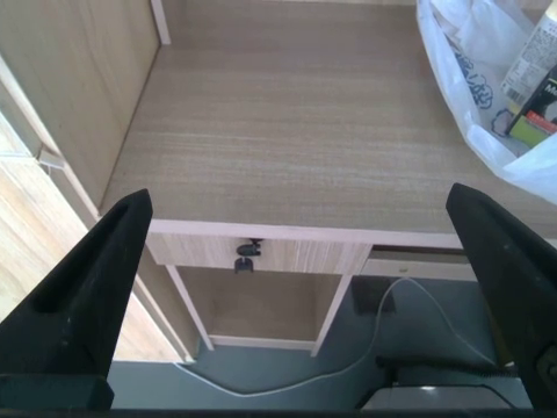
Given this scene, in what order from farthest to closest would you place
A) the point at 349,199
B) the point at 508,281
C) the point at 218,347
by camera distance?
the point at 218,347 → the point at 349,199 → the point at 508,281

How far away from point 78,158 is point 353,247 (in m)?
0.31

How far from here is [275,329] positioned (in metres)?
0.93

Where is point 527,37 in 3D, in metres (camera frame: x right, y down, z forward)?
(0.298, -0.206, 0.484)

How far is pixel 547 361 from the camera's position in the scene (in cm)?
8.6

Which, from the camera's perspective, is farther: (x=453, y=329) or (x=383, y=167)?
(x=453, y=329)

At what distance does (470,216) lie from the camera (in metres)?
0.12

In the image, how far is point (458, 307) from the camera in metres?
1.08

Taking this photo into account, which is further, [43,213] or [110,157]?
[110,157]

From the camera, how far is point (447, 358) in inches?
39.35

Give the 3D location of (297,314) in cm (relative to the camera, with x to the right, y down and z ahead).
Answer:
(4.3, 25.9, 94.7)

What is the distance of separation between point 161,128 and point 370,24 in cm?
38.3

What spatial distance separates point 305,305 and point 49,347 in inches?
36.25

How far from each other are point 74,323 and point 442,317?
44.34 inches

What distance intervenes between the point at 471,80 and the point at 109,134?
460 mm

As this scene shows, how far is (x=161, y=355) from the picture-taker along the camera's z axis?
0.84 meters

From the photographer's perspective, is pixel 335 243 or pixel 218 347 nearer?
pixel 335 243

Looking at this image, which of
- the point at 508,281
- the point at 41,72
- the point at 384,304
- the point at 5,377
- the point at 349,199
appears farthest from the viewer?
the point at 384,304

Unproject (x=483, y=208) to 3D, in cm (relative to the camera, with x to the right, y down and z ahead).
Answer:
(5.8, 0.0, 11.4)

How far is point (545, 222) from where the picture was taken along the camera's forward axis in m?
0.42

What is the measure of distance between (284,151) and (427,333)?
793 mm

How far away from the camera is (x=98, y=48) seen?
0.39m

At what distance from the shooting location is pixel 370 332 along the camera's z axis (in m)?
1.03
